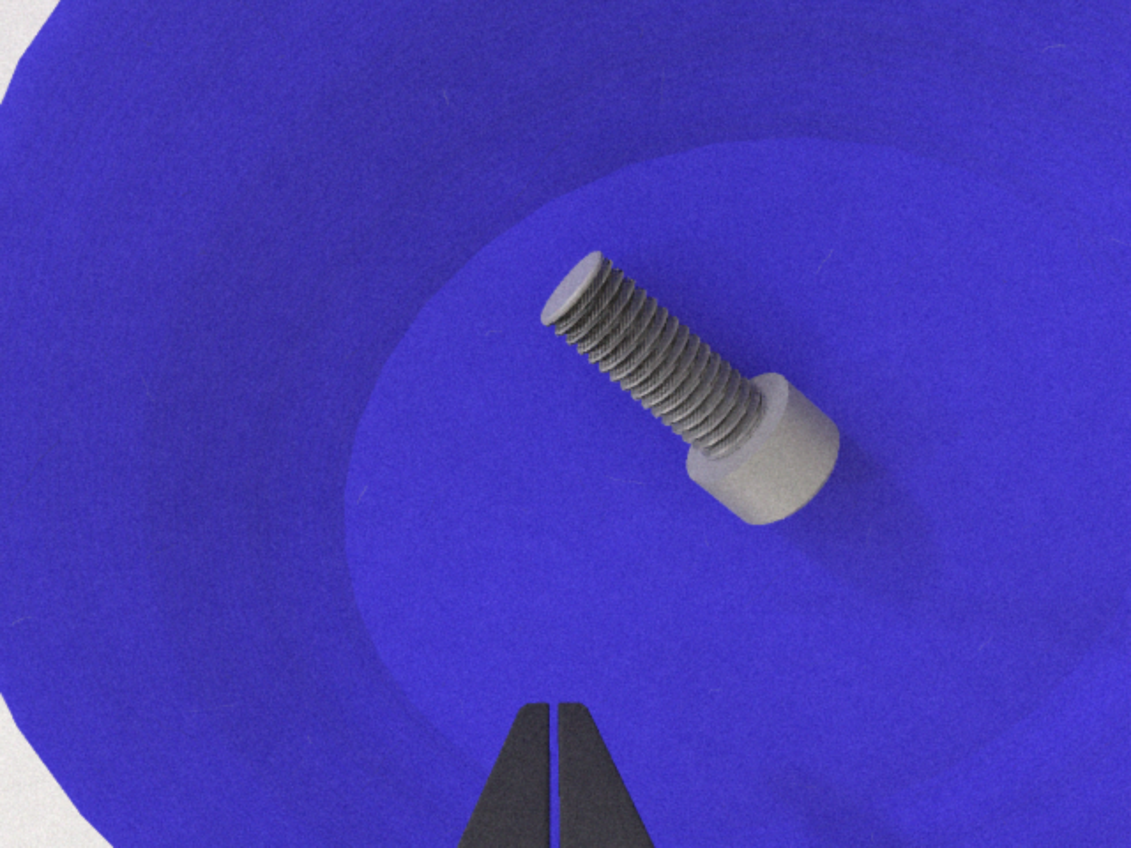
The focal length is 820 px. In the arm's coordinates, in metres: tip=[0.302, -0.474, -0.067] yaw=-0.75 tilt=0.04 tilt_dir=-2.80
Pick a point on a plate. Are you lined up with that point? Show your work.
Plate: at (490, 514)
Spot straight below the gripper: (555, 583)
Gap right in the image ≈ -0.010 m
Gap up in the image ≈ 0.014 m
Image right, in the arm's axes = (cos(yaw), sin(yaw)) = (cos(-0.75), sin(-0.75)) = (0.732, -0.682)
Image up, in the arm's axes = (-sin(yaw), cos(yaw)) = (0.682, 0.732)
Move = gap right × image right + gap up × image up = -0.010 × (0.732, -0.682) + 0.014 × (0.682, 0.732) = (0.002, 0.017) m
Target = tip + move = (0.302, -0.474) + (0.002, 0.017) = (0.304, -0.457) m
Length of the move = √(0.002² + 0.017²) = 0.017 m
Lined up (within 0.02 m)? 0.017 < 0.02, so yes
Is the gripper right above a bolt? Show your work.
Bolt: at (698, 394)
Spot straight below the gripper: (555, 583)
Gap right in the image ≈ 0.018 m
Gap up in the image ≈ 0.040 m
Image right, in the arm's axes = (cos(yaw), sin(yaw)) = (cos(-0.75), sin(-0.75)) = (0.732, -0.682)
Image up, in the arm's axes = (-sin(yaw), cos(yaw)) = (0.682, 0.732)
Move = gap right × image right + gap up × image up = 0.018 × (0.732, -0.682) + 0.040 × (0.682, 0.732) = (0.040, 0.017) m
Target = tip + move = (0.302, -0.474) + (0.040, 0.017) = (0.342, -0.457) m
Length of the move = √(0.040² + 0.017²) = 0.043 m
Lined up (within 0.02 m)? 0.043 ≥ 0.02, so no
